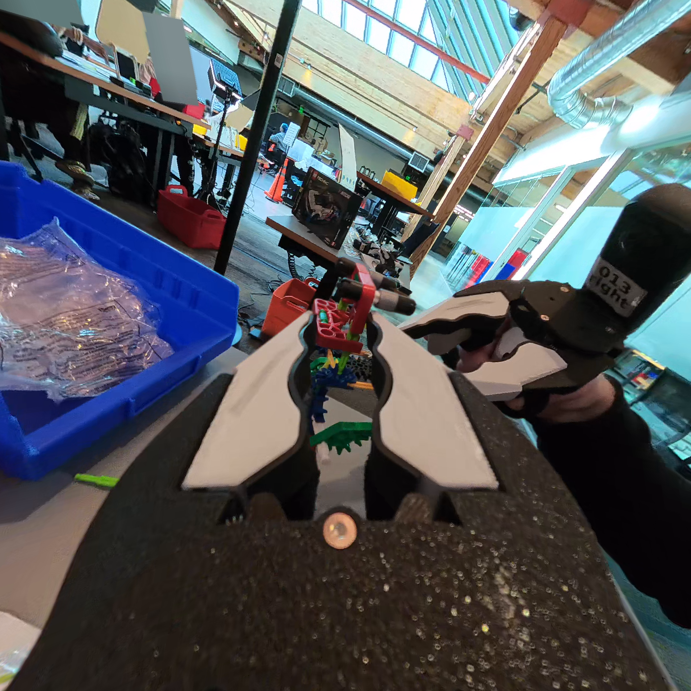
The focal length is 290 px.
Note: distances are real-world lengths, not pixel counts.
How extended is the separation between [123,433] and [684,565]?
19.24 inches

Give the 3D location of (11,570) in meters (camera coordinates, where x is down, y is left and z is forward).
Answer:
(0.124, 0.183, 0.159)

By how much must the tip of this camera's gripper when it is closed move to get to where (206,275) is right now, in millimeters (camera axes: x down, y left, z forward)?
(-61, 154, 169)

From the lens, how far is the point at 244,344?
1.622m

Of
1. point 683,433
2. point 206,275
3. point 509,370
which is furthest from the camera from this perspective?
point 683,433

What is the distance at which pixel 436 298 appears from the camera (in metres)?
4.285

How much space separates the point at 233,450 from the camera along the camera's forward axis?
0.069 m

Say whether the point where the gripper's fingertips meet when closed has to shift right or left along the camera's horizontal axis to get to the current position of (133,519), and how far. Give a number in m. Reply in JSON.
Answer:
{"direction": "left", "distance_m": 0.041}

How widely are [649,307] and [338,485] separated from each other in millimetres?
287

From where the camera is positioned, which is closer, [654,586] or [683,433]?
[654,586]

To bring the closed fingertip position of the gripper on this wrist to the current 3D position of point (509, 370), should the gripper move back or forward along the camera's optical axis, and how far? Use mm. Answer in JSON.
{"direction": "forward", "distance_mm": 33}

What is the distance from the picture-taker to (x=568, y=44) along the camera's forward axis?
10.172 ft

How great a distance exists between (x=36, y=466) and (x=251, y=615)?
0.699ft

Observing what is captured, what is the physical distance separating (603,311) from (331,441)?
0.716 ft

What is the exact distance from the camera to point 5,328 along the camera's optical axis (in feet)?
0.699

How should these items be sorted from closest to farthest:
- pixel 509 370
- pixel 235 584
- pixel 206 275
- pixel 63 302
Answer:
pixel 235 584
pixel 509 370
pixel 63 302
pixel 206 275

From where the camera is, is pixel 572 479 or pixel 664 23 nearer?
pixel 572 479

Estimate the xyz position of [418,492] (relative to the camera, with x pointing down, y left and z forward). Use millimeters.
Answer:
(33, -16, 66)

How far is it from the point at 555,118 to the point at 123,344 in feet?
22.803

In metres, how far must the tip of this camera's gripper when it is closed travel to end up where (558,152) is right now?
5.926

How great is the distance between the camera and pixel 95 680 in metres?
0.037

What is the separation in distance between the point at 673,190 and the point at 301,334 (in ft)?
0.698

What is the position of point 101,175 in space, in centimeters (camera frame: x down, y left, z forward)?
(-151.9, 217.3, 258.3)

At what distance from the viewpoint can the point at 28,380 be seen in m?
0.191

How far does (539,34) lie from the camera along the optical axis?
107.16 inches

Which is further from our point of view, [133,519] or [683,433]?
[683,433]

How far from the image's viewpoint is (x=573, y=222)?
3307 mm
